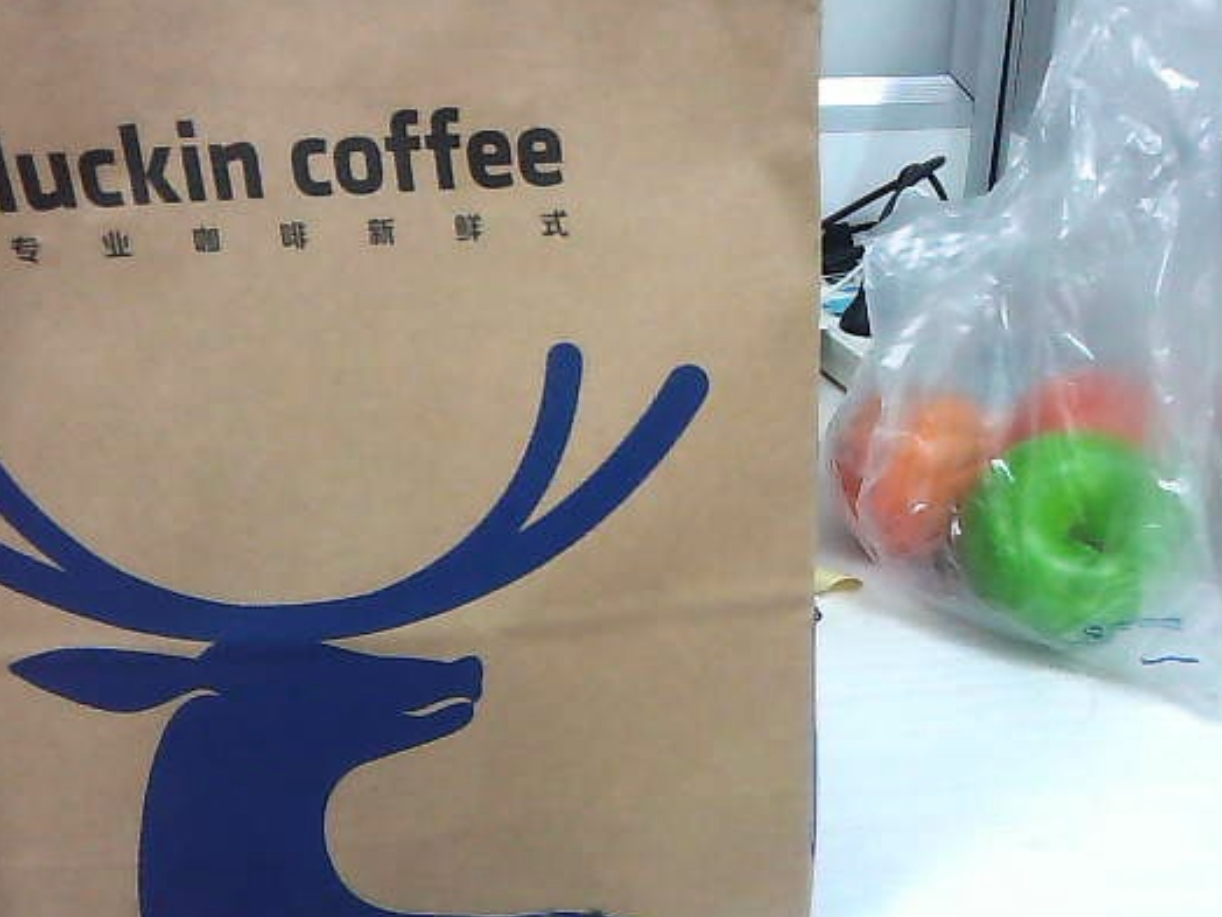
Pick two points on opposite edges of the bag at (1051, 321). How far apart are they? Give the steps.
Physical size ≈ 21.0 cm
Edge pixels: (1046, 644), (1056, 47)
Apparent size = sqrt((1056 - 1046)^2 + (644 - 47)^2) = 597 px
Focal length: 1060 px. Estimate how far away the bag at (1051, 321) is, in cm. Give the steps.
Distance from the camera = focal length * physical size / apparent size = 1060 * 21.0 / 597 = 37.3 cm
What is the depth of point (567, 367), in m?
0.214
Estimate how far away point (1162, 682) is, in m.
0.386
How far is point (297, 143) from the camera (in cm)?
19.7
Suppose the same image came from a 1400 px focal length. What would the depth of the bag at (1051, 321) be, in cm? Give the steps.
Distance from the camera = focal length * physical size / apparent size = 1400 * 21.0 / 597 = 49.2 cm
